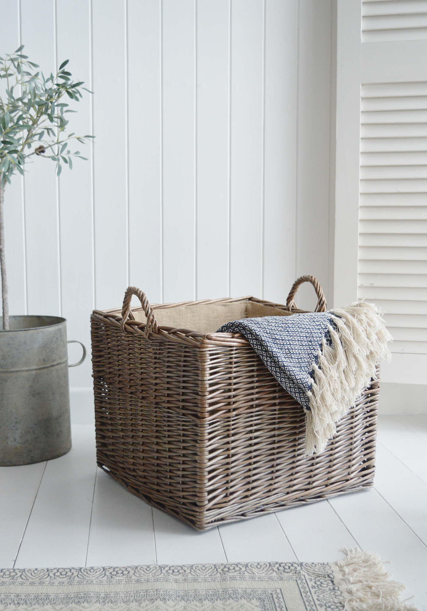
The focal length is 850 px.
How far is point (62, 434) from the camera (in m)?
2.262
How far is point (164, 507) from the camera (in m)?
1.880
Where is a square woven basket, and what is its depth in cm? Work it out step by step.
Location: (213, 415)
Edges: (93, 352), (369, 486)
Span in the image = √((369 - 93)² + (486 - 352)²) = 307 px
True span ≈ 67.1 cm
Distance from the camera = focal length × true span / span in the image = 850 × 67.1 / 307 = 185.8 cm
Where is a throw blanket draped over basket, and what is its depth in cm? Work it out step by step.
Location: (320, 360)
Edges: (227, 322), (367, 383)
Span in the image = √((367 - 227)² + (383 - 322)²) = 153 px
True span ≈ 32.9 cm
Distance from the camera = focal length × true span / span in the image = 850 × 32.9 / 153 = 182.8 cm
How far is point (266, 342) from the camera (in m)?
1.755
